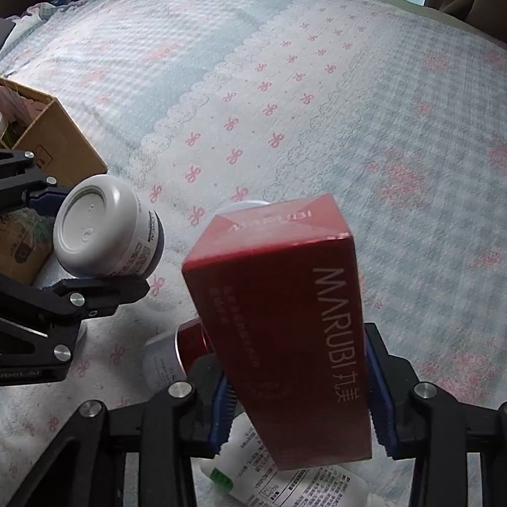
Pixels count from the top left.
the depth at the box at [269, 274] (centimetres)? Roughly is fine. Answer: around 7 centimetres
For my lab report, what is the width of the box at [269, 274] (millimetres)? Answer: around 39 millimetres
